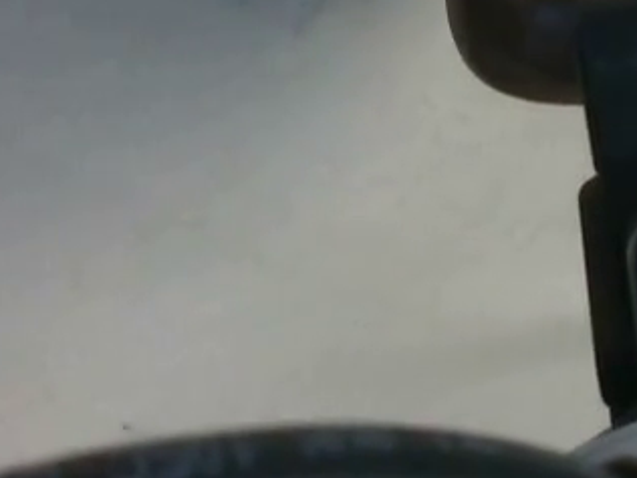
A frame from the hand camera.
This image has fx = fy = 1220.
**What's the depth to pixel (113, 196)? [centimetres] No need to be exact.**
Looks like 31 cm.

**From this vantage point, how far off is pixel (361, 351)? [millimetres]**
That's 390 mm.

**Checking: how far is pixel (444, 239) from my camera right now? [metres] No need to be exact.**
About 0.36 m from the camera.

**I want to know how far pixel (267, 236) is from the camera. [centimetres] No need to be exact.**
Somewhere near 34 cm.

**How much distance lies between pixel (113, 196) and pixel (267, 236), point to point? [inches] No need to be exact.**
About 2 in.

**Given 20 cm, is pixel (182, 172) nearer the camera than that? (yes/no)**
no

